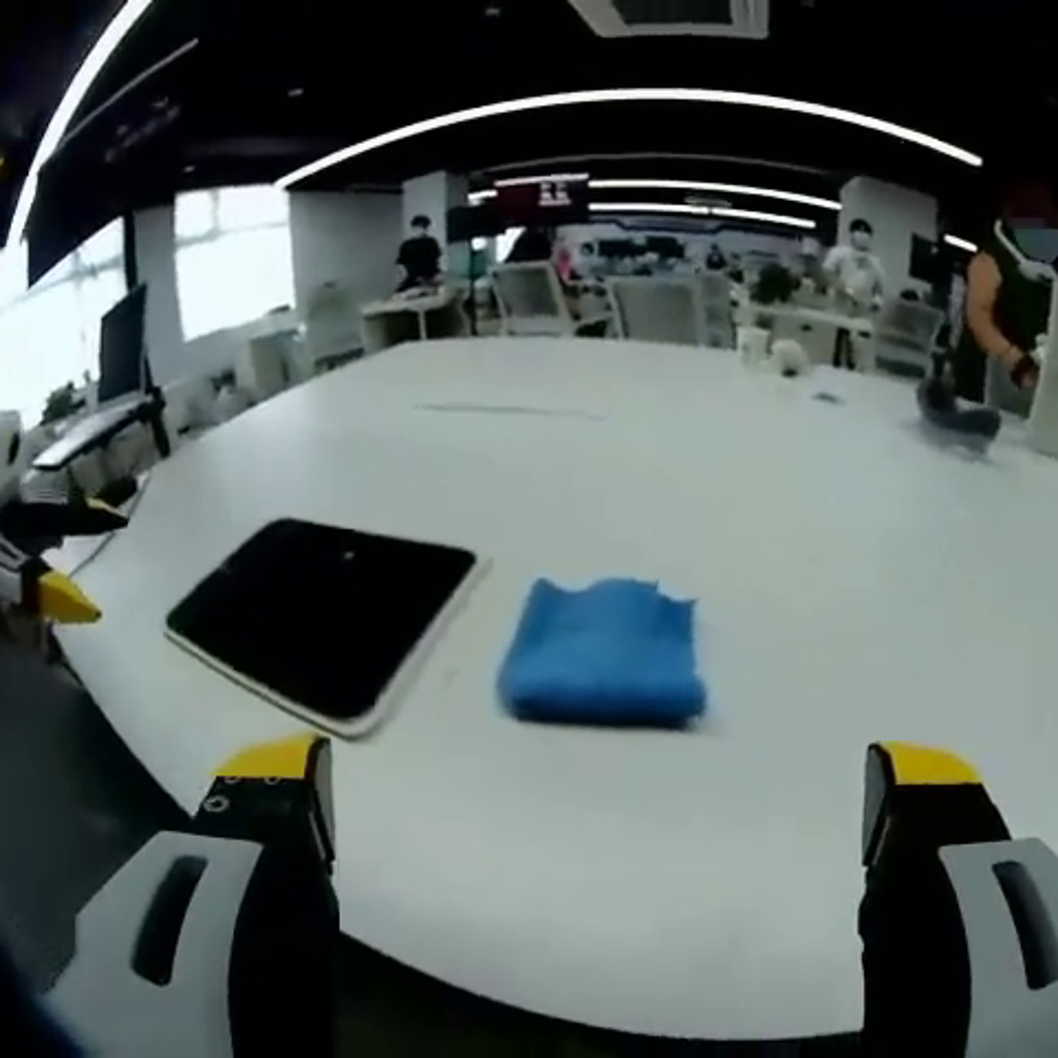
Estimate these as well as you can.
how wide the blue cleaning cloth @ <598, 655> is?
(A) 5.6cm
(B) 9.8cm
B
